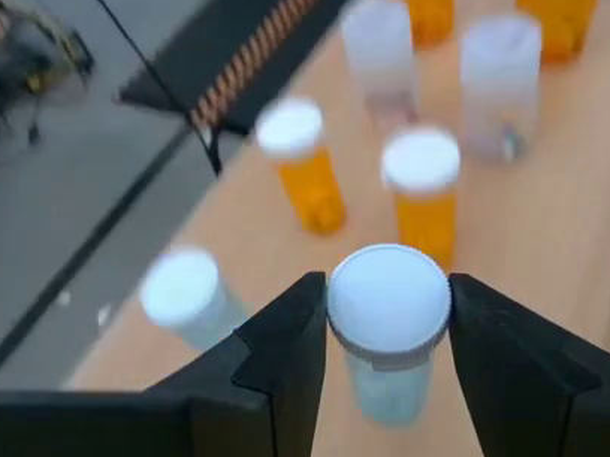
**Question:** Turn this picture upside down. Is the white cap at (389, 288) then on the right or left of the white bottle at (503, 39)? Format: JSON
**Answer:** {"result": "right"}

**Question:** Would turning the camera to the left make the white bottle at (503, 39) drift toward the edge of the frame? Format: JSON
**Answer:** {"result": "yes"}

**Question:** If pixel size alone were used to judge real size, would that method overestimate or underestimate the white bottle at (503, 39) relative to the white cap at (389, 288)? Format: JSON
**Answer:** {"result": "underestimate"}

